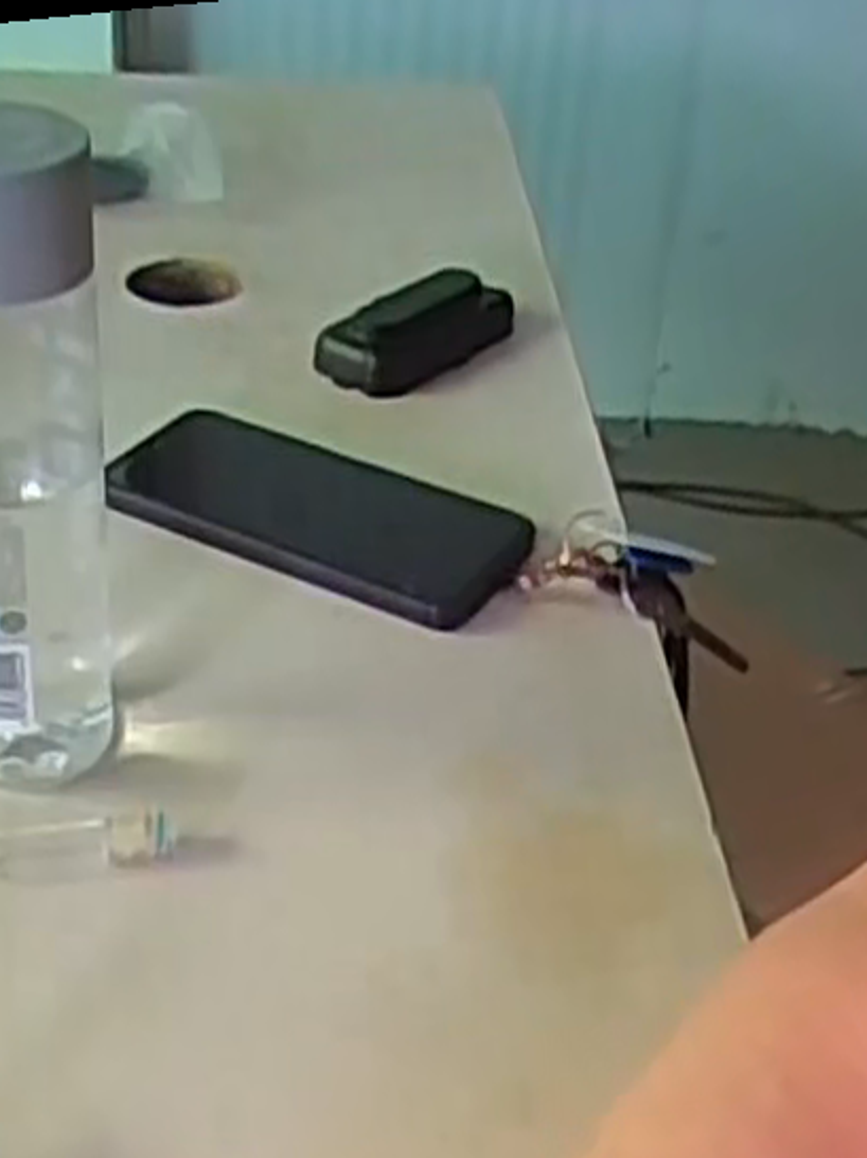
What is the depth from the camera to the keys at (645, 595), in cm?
63.3
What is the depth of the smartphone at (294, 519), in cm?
64.3
